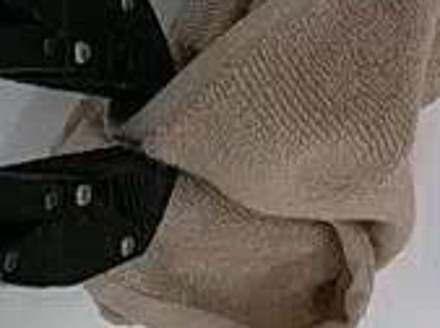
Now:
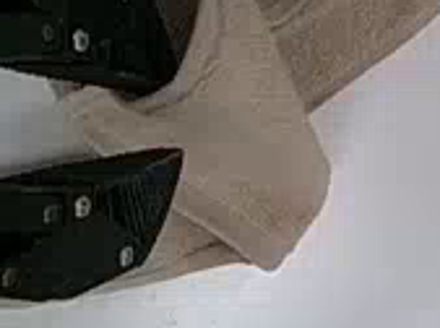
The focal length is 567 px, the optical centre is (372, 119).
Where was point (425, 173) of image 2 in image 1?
[391, 306]
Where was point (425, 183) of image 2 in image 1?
[391, 315]
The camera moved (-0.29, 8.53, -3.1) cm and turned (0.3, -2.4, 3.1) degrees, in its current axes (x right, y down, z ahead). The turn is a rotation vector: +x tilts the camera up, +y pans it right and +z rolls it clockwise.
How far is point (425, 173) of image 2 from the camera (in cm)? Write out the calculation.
Match in image 1: (391, 306)
Lens distortion: small
With the camera's turn undone = (391, 306) rotated by (-0.3, 2.4, -3.1) degrees = (425, 308)
Disparity in y = 308 - 173 = 135 px
Pixels from centre = 308 - 119 = 189 px
Depth = (focal length · move down - pixels from centre · move ahead) / disparity = (567 · 8.53 - 189 · (-3.1)) / 135 = (4836.51 - (-585.9)) / 135 = 5422.41 / 135 = 40.2 cm
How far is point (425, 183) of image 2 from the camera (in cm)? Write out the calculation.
Match in image 1: (391, 315)
Lens distortion: small
With the camera's turn undone = (391, 315) rotated by (-0.3, 2.4, -3.1) degrees = (426, 317)
Disparity in y = 317 - 183 = 134 px
Pixels from centre = 317 - 119 = 198 px
Depth = (focal length · move down - pixels from centre · move ahead) / disparity = (567 · 8.53 - 198 · (-3.1)) / 134 = (4836.51 - (-613.8)) / 134 = 5450.31 / 134 = 40.7 cm
